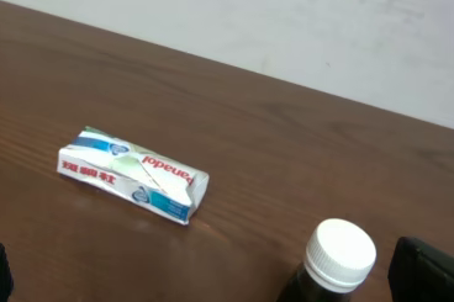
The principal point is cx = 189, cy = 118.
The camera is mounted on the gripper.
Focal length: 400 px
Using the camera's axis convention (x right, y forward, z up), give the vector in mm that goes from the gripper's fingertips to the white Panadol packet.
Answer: -46, 228, -13
